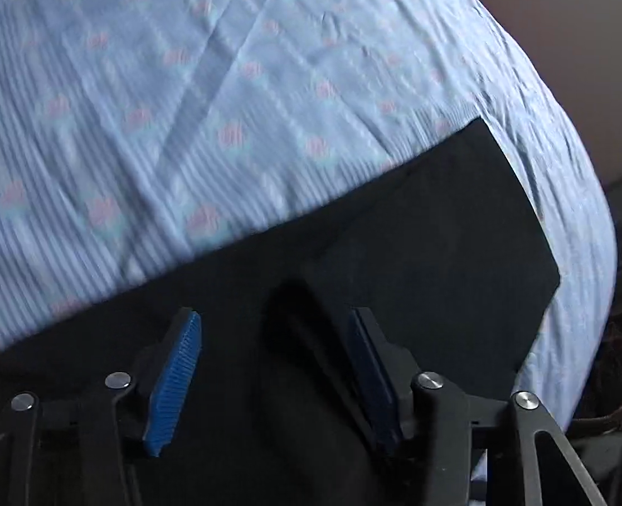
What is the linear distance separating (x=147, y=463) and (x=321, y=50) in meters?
0.357

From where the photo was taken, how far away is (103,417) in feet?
0.195

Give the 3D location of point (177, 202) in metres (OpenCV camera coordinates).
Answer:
(-0.084, -0.031, 0.202)

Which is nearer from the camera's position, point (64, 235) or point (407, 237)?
point (64, 235)

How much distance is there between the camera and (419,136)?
303 millimetres

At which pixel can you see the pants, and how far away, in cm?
(418, 252), 26.2 cm

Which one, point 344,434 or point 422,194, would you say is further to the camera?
point 422,194

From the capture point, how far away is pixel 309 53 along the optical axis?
10.96 inches

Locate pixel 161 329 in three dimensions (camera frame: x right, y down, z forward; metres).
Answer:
(-0.082, 0.044, 0.175)

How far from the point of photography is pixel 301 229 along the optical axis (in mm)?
226

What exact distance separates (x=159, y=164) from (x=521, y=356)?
379mm

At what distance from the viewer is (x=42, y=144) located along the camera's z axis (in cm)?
17.1

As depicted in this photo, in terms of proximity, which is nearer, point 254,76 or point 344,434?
point 344,434

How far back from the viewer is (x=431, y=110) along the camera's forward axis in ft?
1.057

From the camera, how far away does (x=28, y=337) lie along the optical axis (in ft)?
0.471

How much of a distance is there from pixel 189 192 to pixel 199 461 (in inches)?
6.54

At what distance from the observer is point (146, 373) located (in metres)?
0.079

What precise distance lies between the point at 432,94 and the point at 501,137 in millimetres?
140
